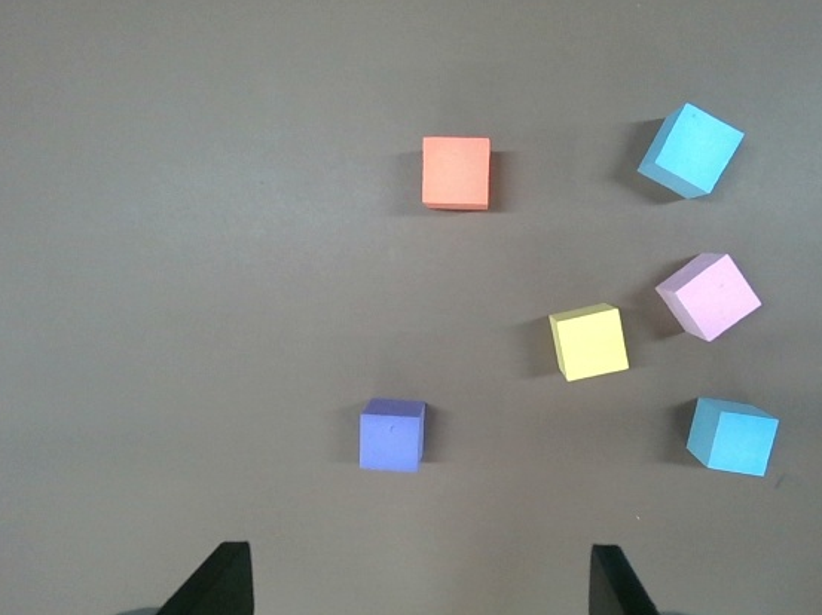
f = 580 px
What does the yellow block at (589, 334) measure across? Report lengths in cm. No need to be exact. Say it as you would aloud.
Six centimetres
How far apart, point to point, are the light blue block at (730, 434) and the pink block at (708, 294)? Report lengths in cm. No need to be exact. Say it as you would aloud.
Fourteen centimetres
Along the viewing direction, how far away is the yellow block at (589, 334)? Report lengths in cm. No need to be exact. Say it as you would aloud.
Fifty-six centimetres
